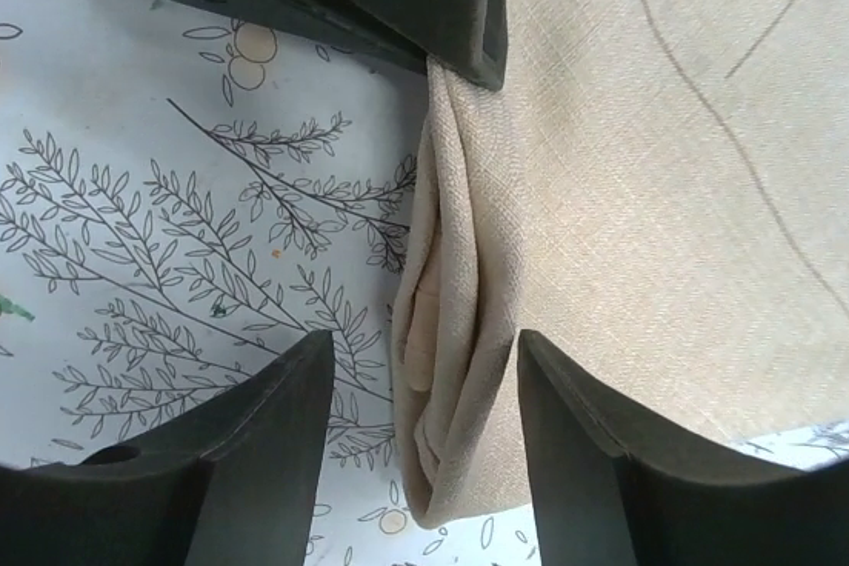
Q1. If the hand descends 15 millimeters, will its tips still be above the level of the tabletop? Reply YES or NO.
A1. YES

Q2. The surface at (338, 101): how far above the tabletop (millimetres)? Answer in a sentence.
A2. Measured up from the tabletop, the surface at (338, 101) is at 0 millimeters.

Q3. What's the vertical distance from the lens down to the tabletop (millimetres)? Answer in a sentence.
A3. The lens's height over the tabletop is 162 millimeters.

